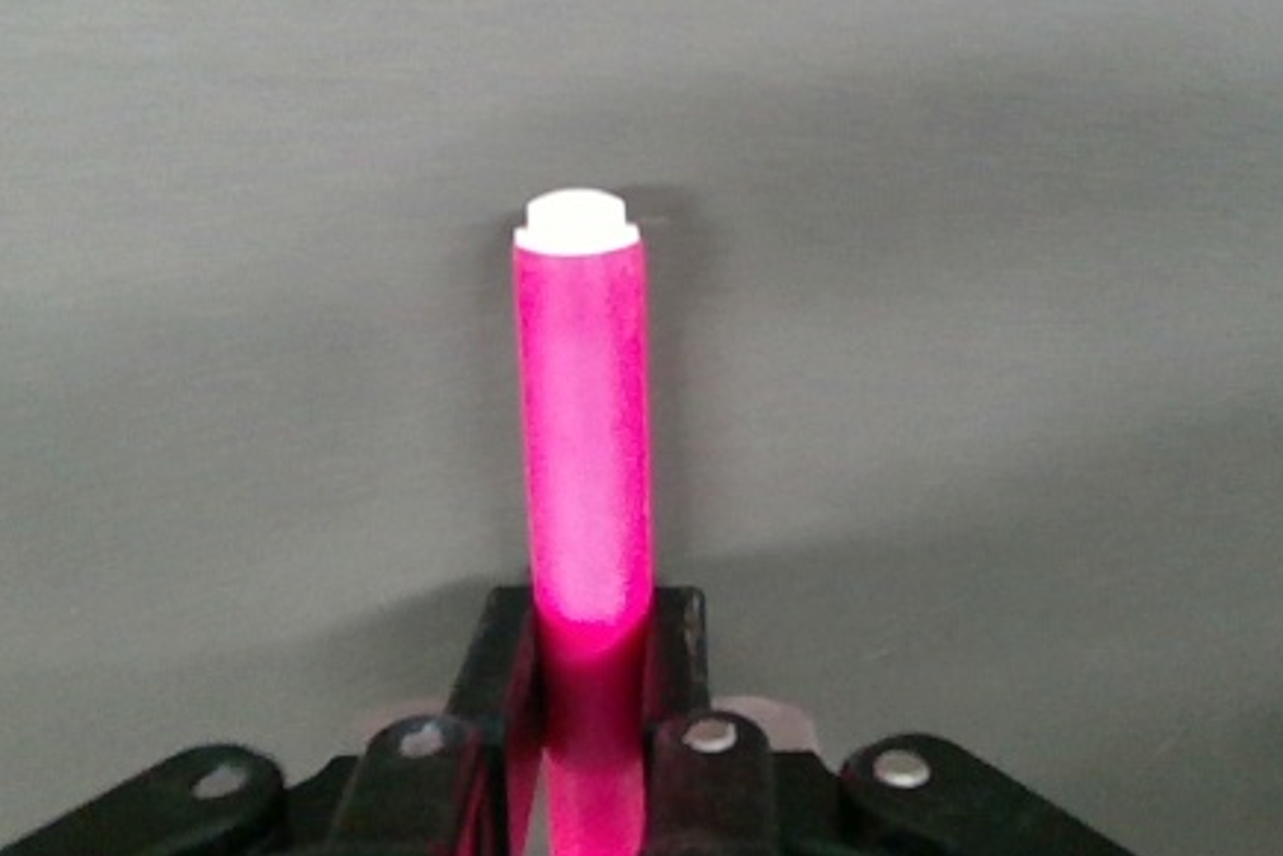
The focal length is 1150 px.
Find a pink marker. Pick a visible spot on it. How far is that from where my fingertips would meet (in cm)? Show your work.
Where the fingertips would meet: at (598, 705), depth ≈ 16.4 cm
Pink marker: at (579, 246), depth ≈ 13.8 cm
Ahead = object depth - fingertip depth = 13.8 - 16.4 = -2.6 cm
Right of the fingertips ≈ -0.1 cm
Down from the fingertips ≈ -6.5 cm
Total distance = √(ahead² + right² + down²) = √((-2.6)² + (-0.1)² + (-6.5)²) = 7.0 cm
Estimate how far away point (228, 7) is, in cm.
14.6
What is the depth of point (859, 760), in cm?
11.4
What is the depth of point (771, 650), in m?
0.169
